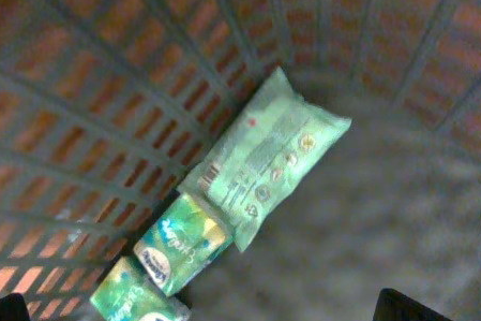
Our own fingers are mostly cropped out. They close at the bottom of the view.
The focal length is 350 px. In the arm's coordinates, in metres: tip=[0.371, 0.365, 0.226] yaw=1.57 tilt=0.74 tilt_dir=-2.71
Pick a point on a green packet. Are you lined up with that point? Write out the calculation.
Green packet: pixel (145, 316)
Where the gripper would land if lowered straight down: (290, 277)
Error right in the picture ≈ -0.116 m
Error up in the picture ≈ -0.033 m
Picture right, in the arm's axes = (cos(yaw), sin(yaw)) = (cos(1.57), sin(1.57)) = (0.001, 1.000)
Picture up, in the arm's axes = (-sin(yaw), cos(yaw)) = (-1.000, 0.001)
Move = error right × picture right + error up × picture up = -0.116 × (0.001, 1.000) + (-0.033) × (-1.000, 0.001) = (0.033, -0.116) m
New position = tip + move = (0.371, 0.365) + (0.033, -0.116) = (0.404, 0.249) m
Length of the move = √(0.033² + (-0.116)²) = 0.121 m
Lined up (within 0.02 m)? 0.121 ≥ 0.02, so no
